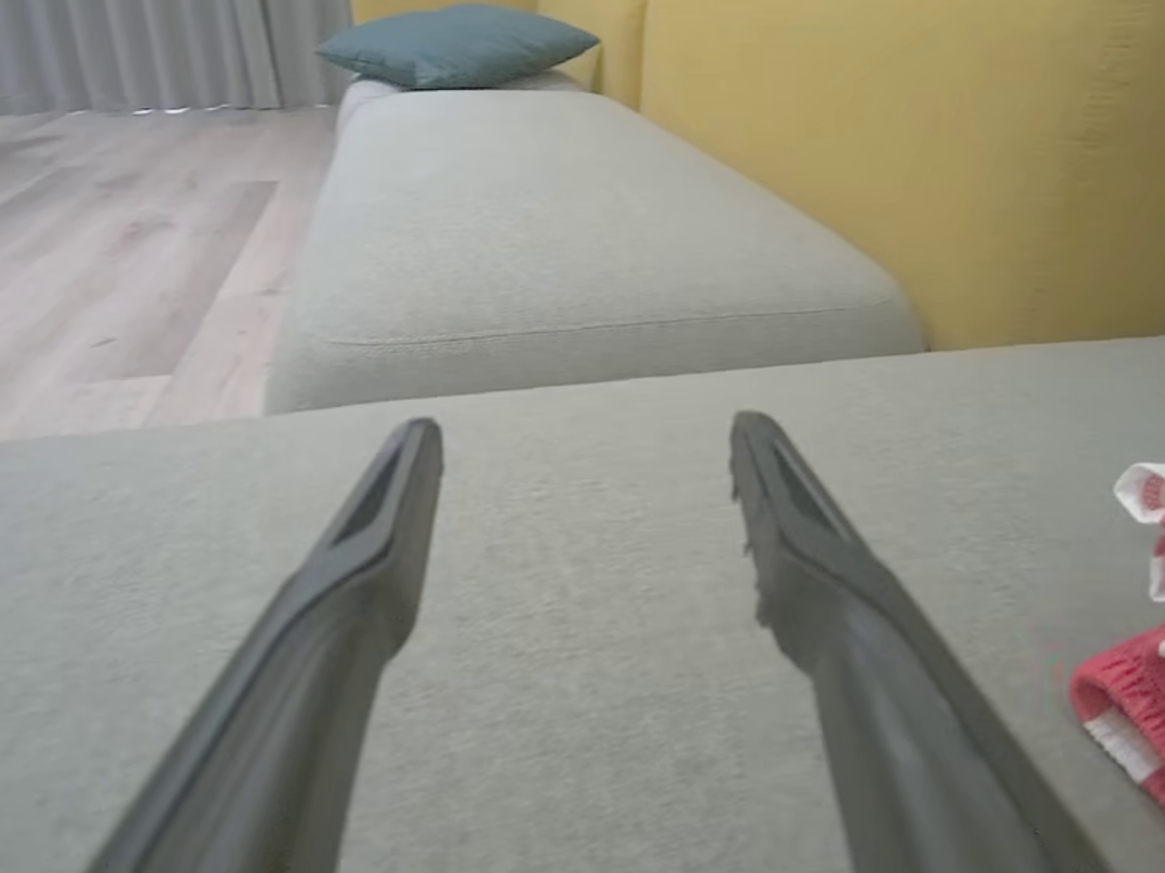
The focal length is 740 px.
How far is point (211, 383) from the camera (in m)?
1.147
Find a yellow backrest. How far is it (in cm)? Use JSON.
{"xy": [1033, 66], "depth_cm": 56.0}
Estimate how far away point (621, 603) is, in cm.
25.6
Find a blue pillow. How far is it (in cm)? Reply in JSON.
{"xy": [457, 47], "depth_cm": 152.3}
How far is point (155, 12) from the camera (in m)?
3.100
